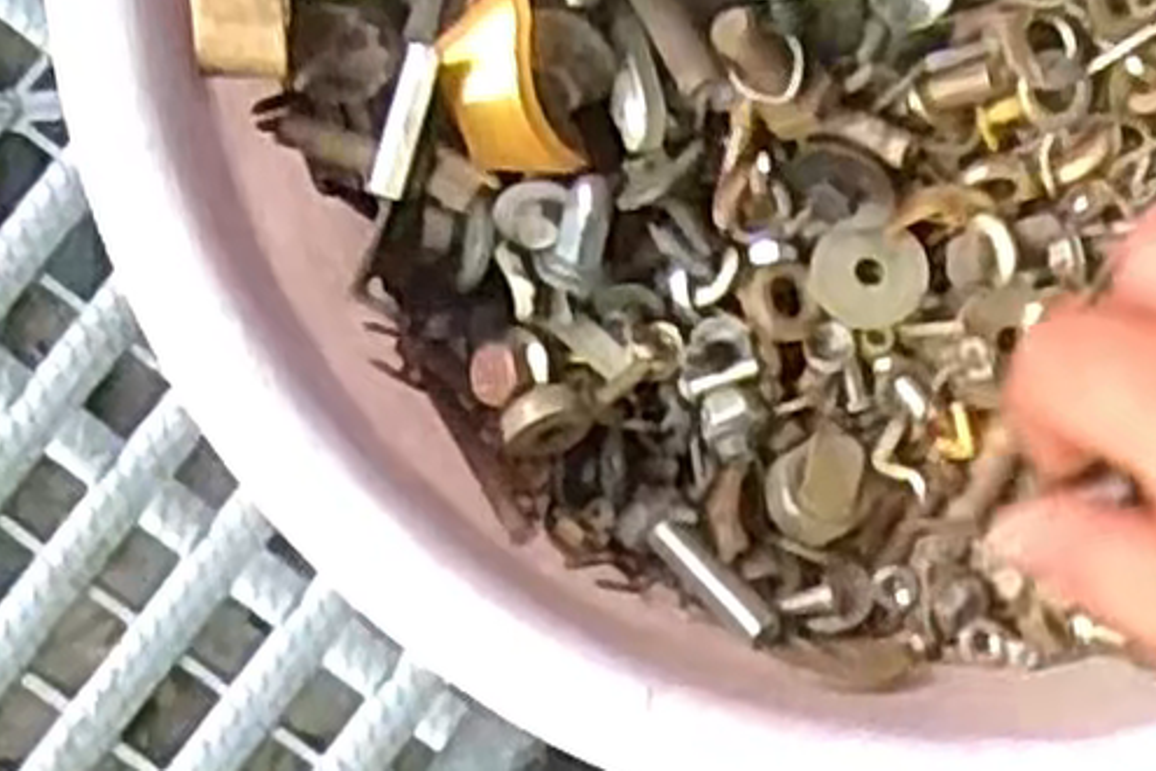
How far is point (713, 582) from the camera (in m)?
0.379
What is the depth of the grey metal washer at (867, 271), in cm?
37.9
